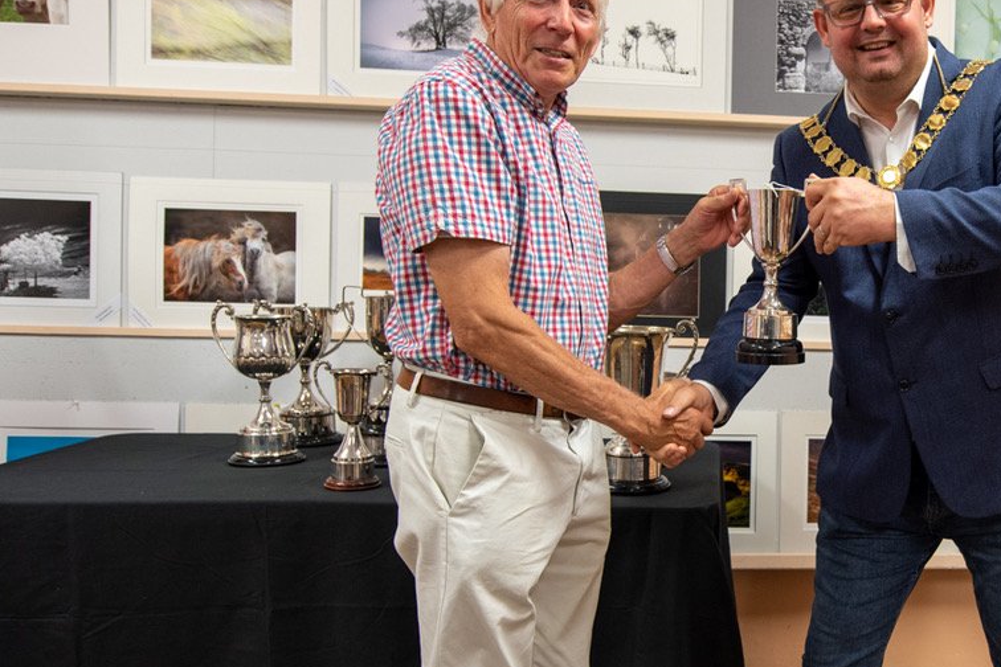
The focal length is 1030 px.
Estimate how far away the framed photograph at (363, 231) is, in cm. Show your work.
Opposite edges: (357, 183), (363, 293)
True span ≈ 36.5 cm
Span in pixels = √((363 − 357)² + (293 − 183)²) = 110 px
Distance from the camera = focal length × true span / span in pixels = 1030 × 36.5 / 110 = 341.8 cm
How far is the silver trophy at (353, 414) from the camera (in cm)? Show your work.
Opposite edges: (352, 368), (352, 491)
True span ≈ 29.1 cm
Span in pixels = 491 − 368 = 123 px
Distance from the camera = focal length × true span / span in pixels = 1030 × 29.1 / 123 = 243.7 cm
